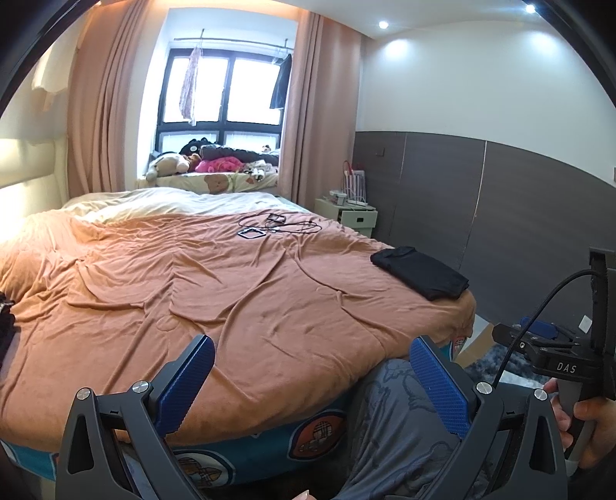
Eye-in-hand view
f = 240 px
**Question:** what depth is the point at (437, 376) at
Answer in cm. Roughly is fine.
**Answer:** 9

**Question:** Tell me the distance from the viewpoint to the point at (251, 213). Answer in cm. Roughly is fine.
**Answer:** 121

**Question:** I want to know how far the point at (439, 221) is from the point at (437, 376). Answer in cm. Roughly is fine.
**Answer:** 171

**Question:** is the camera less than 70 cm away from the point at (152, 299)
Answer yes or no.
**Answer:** Yes

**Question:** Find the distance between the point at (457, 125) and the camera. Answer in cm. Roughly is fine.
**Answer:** 122

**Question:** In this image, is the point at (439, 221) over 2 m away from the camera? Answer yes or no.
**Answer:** No

